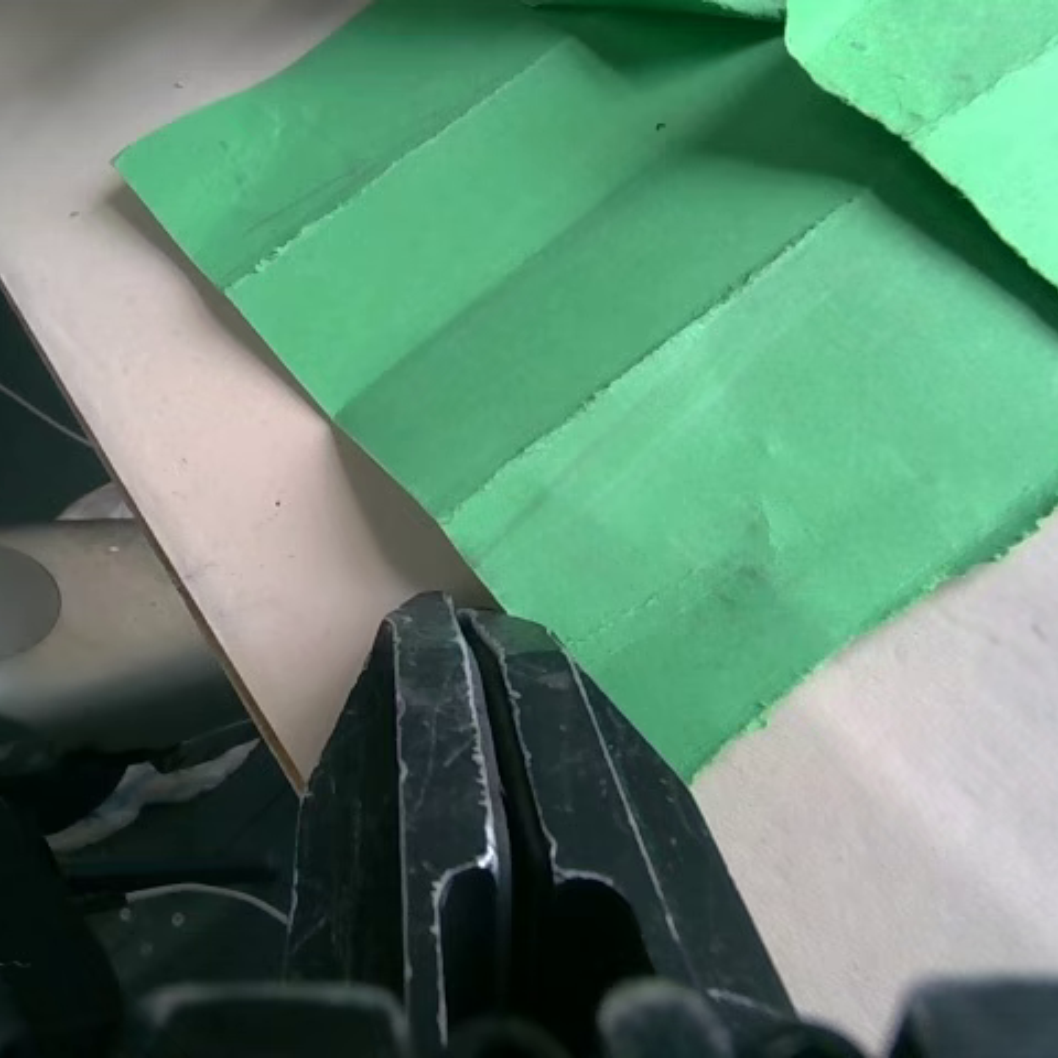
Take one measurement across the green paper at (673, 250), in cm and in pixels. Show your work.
True span: about 7.7 cm
Edge pixels: (413, 493), (834, 101)
Span in the image = sqrt((834 - 413)^2 + (493 - 101)^2) = 575 px
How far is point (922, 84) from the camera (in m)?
0.105
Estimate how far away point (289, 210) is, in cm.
14.0
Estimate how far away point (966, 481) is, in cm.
9.1
